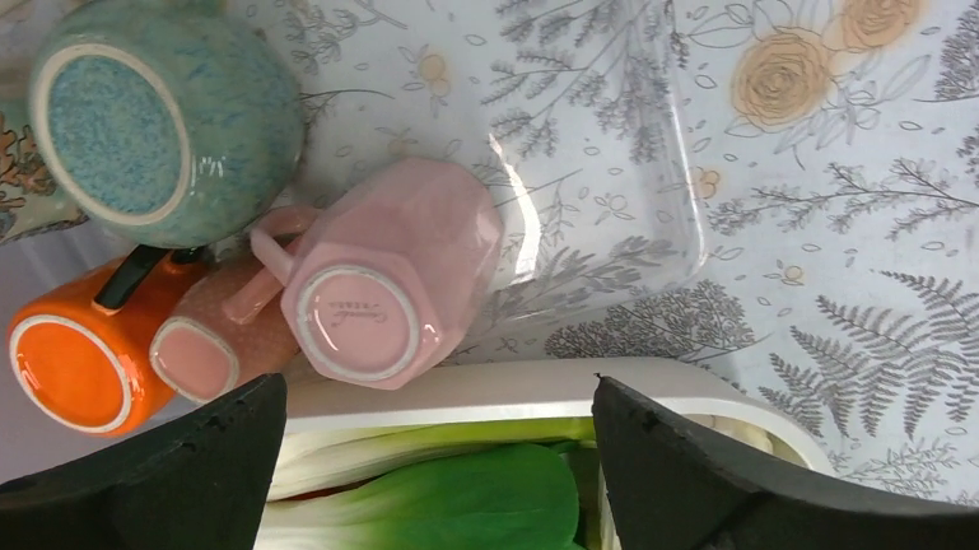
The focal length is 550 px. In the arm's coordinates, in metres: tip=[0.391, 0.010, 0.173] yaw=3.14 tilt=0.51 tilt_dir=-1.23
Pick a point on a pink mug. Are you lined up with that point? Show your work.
Pink mug: pixel (386, 276)
Going straight down, the gripper lands at: (478, 276)
Offset right in the image ≈ -0.027 m
Offset up in the image ≈ 0.013 m
Image right, in the arm's axes = (cos(yaw), sin(yaw)) = (cos(3.14), sin(3.14)) = (-1.000, 0.002)
Image up, in the arm's axes = (-sin(yaw), cos(yaw)) = (-0.002, -1.000)
Move = offset right * image right + offset up * image up = -0.027 * (-1.000, 0.002) + 0.013 * (-0.002, -1.000) = (0.027, -0.013) m
New position = tip + move = (0.391, 0.010) + (0.027, -0.013) = (0.418, -0.003) m
Distance to move = sqrt(0.027^2 + (-0.013)^2) = 0.030 m
Lined up (within 0.02 m)? 0.030 >= 0.02, so no
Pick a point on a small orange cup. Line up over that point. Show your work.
Small orange cup: pixel (82, 331)
Going straight down, the gripper lands at: (478, 276)
Offset right in the image ≈ -0.192 m
Offset up in the image ≈ -0.036 m
Image right, in the arm's axes = (cos(yaw), sin(yaw)) = (cos(3.14), sin(3.14)) = (-1.000, 0.002)
Image up, in the arm's axes = (-sin(yaw), cos(yaw)) = (-0.002, -1.000)
Move = offset right * image right + offset up * image up = -0.192 * (-1.000, 0.002) + (-0.036) * (-0.002, -1.000) = (0.192, 0.036) m
New position = tip + move = (0.391, 0.010) + (0.192, 0.036) = (0.583, 0.046) m
Distance to move = sqrt(0.192^2 + 0.036^2) = 0.195 m
Lined up already (within 0.02 m)? 0.195 >= 0.02, so no
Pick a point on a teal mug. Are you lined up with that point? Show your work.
Teal mug: pixel (164, 105)
Going straight down, the gripper lands at: (478, 276)
Offset right in the image ≈ -0.121 m
Offset up in the image ≈ 0.068 m
Image right, in the arm's axes = (cos(yaw), sin(yaw)) = (cos(3.14), sin(3.14)) = (-1.000, 0.002)
Image up, in the arm's axes = (-sin(yaw), cos(yaw)) = (-0.002, -1.000)
Move = offset right * image right + offset up * image up = -0.121 * (-1.000, 0.002) + 0.068 * (-0.002, -1.000) = (0.121, -0.068) m
New position = tip + move = (0.391, 0.010) + (0.121, -0.068) = (0.512, -0.058) m
Distance to move = sqrt(0.121^2 + (-0.068)^2) = 0.139 m
Lined up (within 0.02 m)? 0.139 >= 0.02, so no
